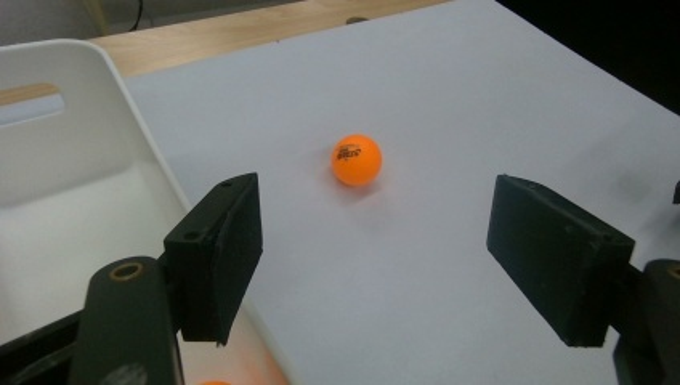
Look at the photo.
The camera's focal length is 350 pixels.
Query: Looking at the ball, how wide is it? Tell me briefly.
Result: The real width of the ball is roughly 38 millimetres.
Query: What's the depth of the ball in this frame? Use a full sentence.
Result: The camera's distance to the ball comes out to 259 millimetres.
